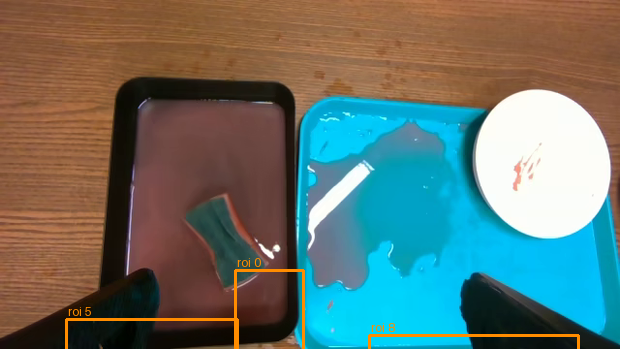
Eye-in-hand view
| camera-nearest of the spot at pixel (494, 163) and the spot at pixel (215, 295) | spot at pixel (215, 295) |
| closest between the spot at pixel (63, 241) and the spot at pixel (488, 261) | spot at pixel (63, 241) |
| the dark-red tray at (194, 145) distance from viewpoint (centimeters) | 35.8 |
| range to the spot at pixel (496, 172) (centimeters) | 39.7 |
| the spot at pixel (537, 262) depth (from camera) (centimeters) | 39.4 |
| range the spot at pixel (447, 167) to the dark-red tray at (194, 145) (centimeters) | 31.1 |
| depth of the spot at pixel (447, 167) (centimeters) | 40.1 |
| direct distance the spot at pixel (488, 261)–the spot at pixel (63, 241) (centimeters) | 48.4 |
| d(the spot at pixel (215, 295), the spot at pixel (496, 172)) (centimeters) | 36.7 |
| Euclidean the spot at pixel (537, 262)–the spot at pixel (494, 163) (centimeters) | 13.8 |
